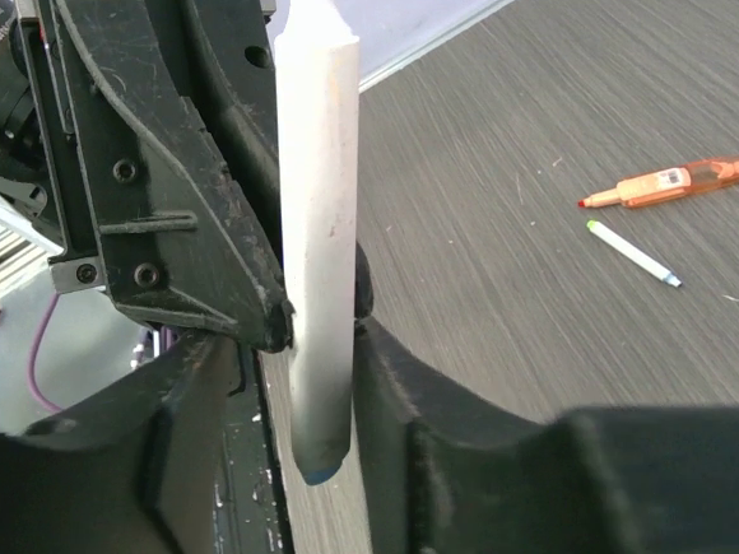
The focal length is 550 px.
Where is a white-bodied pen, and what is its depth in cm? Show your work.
Pixel: (595, 226)
Edges: (587, 222), (680, 285)
Size in pixels = sqrt((680 - 587)^2 + (285 - 222)^2) = 112 px
Actual size ≈ 8.2 cm
Depth = focal length * actual size / size in pixels = 550 * 8.2 / 112 = 40.3 cm
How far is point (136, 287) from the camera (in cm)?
15.0
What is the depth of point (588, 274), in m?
0.434
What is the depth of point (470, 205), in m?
0.525
